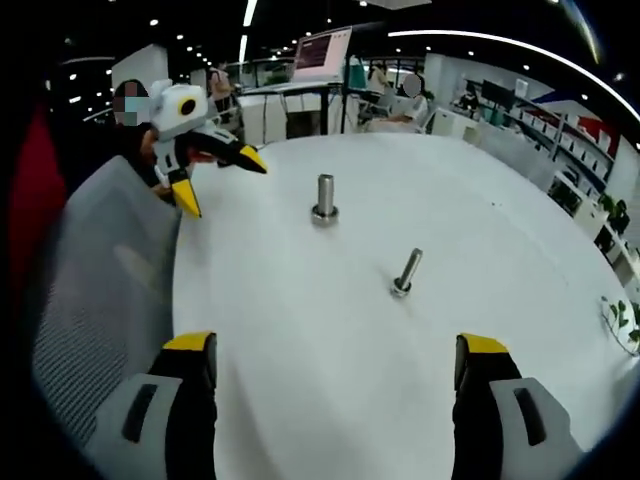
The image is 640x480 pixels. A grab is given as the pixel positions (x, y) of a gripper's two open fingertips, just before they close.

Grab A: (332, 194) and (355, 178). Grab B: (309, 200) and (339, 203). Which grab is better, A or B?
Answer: B

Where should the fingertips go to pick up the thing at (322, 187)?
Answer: [[309, 209], [338, 189]]

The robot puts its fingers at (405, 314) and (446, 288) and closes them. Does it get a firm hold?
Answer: No

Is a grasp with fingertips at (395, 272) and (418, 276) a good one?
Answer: Yes

